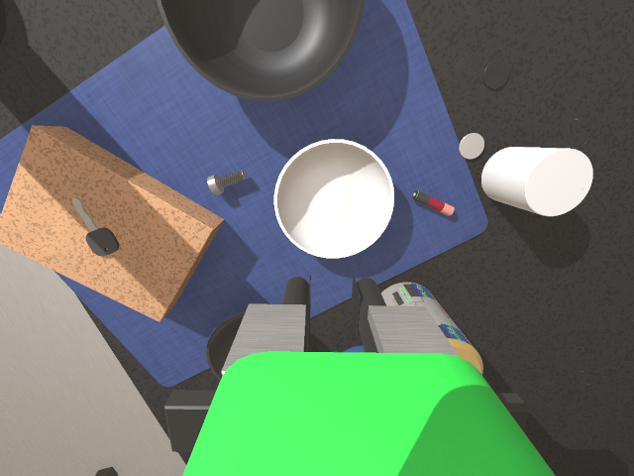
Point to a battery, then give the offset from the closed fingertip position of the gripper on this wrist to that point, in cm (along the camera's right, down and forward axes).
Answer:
[433,202], offset (11.2, -6.4, 15.4)

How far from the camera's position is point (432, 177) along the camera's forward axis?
11.91 inches

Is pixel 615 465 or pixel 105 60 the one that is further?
pixel 615 465

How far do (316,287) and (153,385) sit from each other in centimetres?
25.2

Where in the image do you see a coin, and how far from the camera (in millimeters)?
[472,146], 292 millimeters

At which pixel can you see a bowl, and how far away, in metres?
(334, 198), 0.303 metres

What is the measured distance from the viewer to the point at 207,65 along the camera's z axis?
0.778 feet

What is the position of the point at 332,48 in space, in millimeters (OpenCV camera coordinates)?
(13, -158, 244)

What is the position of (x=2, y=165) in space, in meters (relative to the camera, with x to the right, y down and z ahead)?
(-0.307, -0.071, 0.287)

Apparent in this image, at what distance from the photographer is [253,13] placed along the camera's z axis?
251 mm

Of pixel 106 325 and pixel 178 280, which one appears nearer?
pixel 178 280

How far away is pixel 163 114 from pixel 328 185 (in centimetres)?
17.0

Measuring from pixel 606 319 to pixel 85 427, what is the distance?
222.7 cm

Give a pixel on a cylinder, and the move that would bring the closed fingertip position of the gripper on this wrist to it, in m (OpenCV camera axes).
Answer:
[538,178], offset (0.175, -0.076, 0.095)

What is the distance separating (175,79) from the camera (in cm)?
26.8

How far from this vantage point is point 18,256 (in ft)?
4.182

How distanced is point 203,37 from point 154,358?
1.161ft

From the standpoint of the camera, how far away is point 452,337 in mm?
243

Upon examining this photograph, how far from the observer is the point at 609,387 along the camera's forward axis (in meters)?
0.401

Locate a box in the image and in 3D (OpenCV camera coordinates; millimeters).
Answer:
[113,202], at (-183, -32, 264)

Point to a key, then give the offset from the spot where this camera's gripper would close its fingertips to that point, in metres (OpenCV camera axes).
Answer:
(96, 234), offset (-0.209, -0.031, 0.123)

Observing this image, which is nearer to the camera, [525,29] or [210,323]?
[525,29]

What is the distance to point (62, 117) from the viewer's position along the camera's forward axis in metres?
0.275
